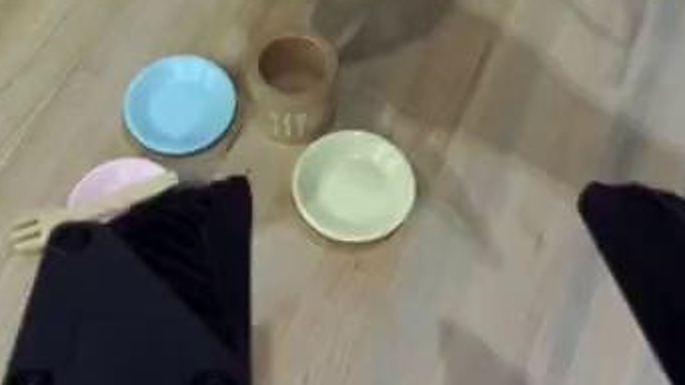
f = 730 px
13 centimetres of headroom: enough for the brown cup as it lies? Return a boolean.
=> True
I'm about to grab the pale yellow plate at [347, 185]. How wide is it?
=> Around 8.0 centimetres
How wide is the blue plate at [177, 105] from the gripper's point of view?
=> Around 7.8 centimetres
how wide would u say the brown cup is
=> Around 5.4 centimetres
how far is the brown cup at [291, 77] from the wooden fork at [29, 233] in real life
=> Around 20.5 centimetres
